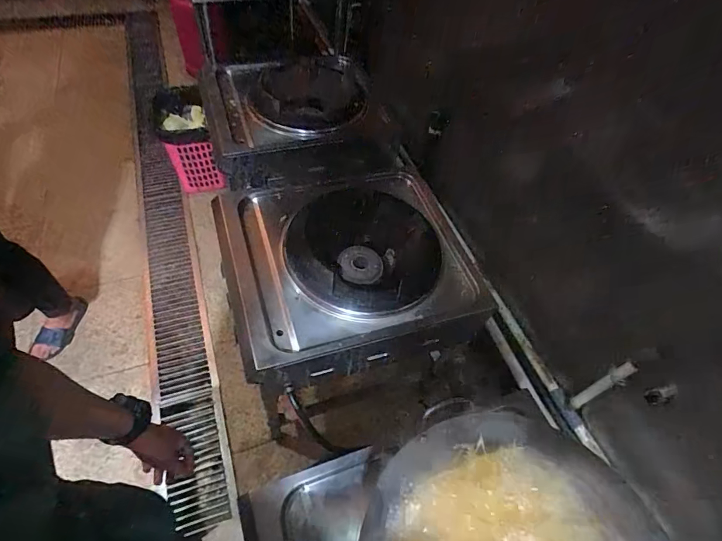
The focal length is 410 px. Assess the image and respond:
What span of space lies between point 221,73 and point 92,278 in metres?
0.915

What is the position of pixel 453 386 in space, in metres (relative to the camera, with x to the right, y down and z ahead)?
(0.287, 0.363, 1.287)

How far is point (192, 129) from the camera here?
5.207ft

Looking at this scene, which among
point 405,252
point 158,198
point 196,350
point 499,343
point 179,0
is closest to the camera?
point 405,252

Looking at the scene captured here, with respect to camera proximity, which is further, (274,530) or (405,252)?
(405,252)

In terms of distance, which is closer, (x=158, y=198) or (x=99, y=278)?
(x=99, y=278)

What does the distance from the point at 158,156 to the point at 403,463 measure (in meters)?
1.898

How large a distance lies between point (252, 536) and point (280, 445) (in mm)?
615

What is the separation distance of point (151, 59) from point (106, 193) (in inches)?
37.74

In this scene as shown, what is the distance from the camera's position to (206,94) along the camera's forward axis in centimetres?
134.4

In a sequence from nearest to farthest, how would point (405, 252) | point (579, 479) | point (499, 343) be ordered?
point (579, 479) < point (405, 252) < point (499, 343)

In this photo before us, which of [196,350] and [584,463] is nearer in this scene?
[584,463]

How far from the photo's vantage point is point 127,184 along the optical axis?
1890 millimetres

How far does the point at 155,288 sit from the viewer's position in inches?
60.36

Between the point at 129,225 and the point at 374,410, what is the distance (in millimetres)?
1300

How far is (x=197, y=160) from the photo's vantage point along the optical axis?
5.440 feet

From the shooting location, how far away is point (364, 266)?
1.075 m

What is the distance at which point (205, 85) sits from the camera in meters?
1.373

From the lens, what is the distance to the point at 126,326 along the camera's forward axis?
1414 mm

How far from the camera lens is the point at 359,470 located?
0.727 metres

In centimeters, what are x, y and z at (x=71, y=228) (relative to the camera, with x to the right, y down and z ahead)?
(-124.5, -18.2, 169.2)

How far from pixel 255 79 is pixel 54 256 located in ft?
3.402

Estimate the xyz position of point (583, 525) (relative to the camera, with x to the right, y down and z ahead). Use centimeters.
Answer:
(32.8, 37.9, 61.9)
